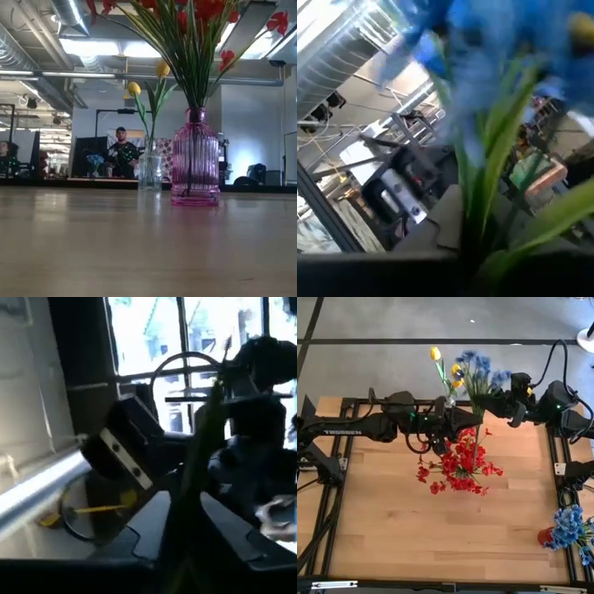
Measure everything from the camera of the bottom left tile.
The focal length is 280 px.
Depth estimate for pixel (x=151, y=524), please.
7.4 centimetres
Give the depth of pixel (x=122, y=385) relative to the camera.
325.7 centimetres
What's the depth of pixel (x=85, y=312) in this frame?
313.9 centimetres
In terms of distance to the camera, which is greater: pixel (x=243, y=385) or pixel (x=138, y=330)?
pixel (x=138, y=330)
